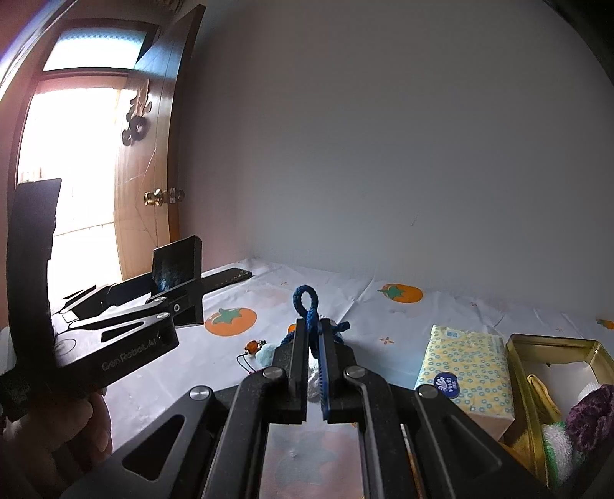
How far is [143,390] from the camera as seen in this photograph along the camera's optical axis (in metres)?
0.183

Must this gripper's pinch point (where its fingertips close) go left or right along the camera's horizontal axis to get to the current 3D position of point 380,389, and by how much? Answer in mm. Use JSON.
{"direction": "right", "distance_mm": 22}

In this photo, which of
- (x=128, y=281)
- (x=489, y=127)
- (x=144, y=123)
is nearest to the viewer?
(x=128, y=281)

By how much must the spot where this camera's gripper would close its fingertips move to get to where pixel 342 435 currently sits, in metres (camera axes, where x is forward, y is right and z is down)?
(0.034, 0.027, 0.111)

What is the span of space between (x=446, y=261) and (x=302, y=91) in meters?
0.552

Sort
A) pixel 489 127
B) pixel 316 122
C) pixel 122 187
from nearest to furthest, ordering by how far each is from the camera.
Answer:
pixel 489 127, pixel 316 122, pixel 122 187

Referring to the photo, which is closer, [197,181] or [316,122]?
[316,122]

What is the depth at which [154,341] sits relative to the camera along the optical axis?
96 millimetres

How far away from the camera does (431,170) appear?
414 millimetres

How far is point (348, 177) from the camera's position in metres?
0.514

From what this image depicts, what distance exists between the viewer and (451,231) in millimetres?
423

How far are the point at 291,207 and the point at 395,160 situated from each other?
0.292m

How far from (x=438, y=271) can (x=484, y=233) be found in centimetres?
13.3

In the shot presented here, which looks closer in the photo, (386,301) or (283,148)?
(386,301)

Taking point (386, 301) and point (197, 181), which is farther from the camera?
point (197, 181)

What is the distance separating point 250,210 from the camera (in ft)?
2.259

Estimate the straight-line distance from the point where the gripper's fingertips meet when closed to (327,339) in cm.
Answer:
3.1

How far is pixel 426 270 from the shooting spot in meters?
0.472

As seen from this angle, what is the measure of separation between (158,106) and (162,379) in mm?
993

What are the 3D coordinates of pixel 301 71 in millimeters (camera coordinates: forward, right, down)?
(487, -21, -527)

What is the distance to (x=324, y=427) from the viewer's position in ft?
0.567

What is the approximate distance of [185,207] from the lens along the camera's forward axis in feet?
2.789

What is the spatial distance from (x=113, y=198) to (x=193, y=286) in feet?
4.893

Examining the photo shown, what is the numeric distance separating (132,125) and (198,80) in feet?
1.284

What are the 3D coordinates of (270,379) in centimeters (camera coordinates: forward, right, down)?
(7.4, -1.3, 4.0)

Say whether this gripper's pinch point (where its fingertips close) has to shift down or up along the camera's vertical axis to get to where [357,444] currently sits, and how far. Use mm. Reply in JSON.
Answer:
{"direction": "down", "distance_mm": 114}

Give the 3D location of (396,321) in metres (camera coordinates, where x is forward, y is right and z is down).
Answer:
(0.355, 0.142, 0.092)
